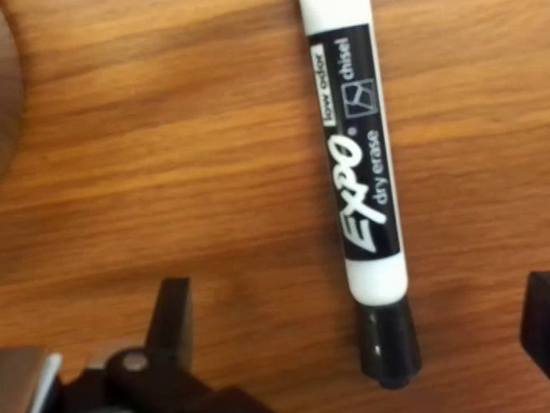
Where along the depth axis is point <400, 224>, counting from the camera? Round it.
Answer: approximately 18 centimeters
Looking at this photo, what's the depth of point <46, 398>? Round it.
Answer: approximately 10 centimeters
Which has the lower depth value, point <134, 365> or point <291, 152>?
Answer: point <134, 365>
More than 10 centimeters between the camera and point <55, 281>?
Answer: yep
Report the depth value at point <515, 168>. Round it.
Answer: approximately 18 centimeters
From the camera, how far is point <318, 193>? Round it.
Answer: approximately 19 centimeters
